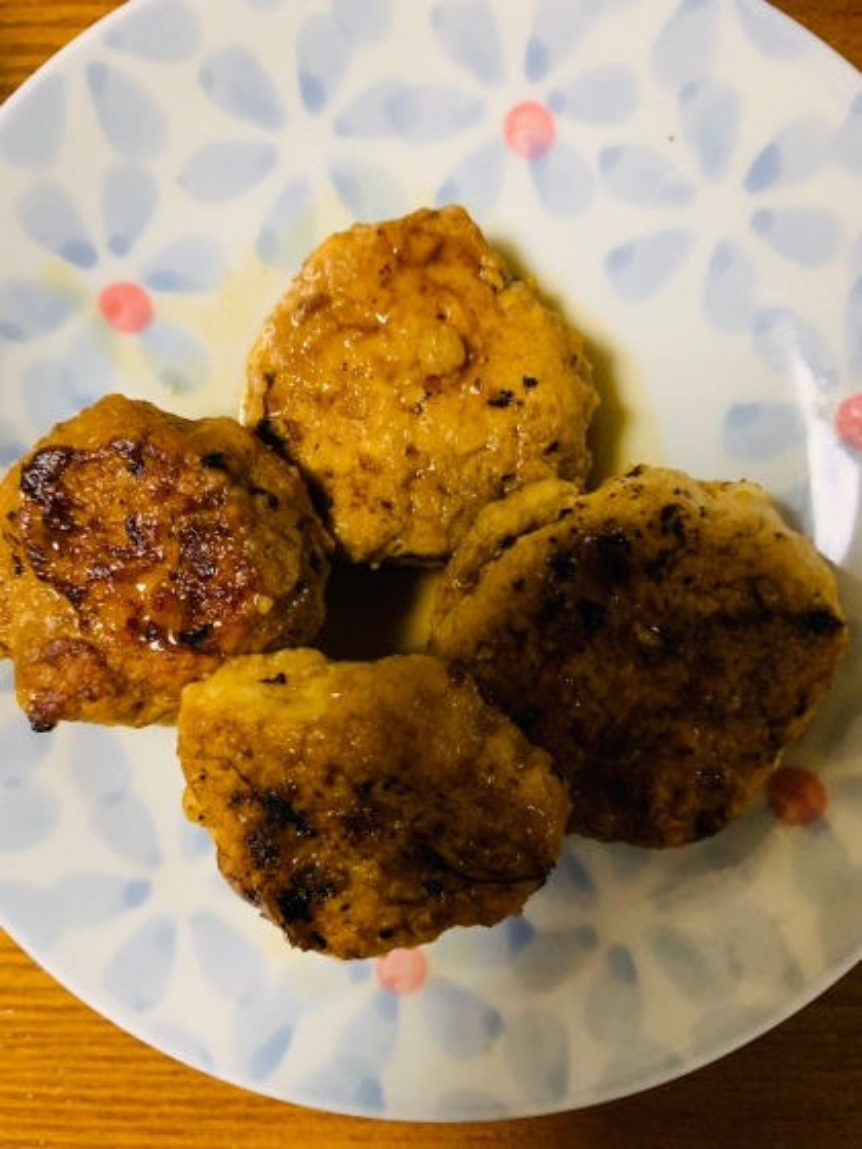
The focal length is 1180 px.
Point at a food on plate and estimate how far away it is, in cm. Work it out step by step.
Location: (647, 643)
Opposite edges: (466, 540), (799, 729)
Size in the image = √((799 − 466)² + (729 − 540)²) = 383 px
True size ≈ 6.3 cm
Distance = focal length × true size ÷ size in the image = 1180 × 6.3 ÷ 383 = 19.4 cm
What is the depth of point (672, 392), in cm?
22.9
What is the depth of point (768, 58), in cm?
20.8
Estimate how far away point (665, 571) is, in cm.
19.3
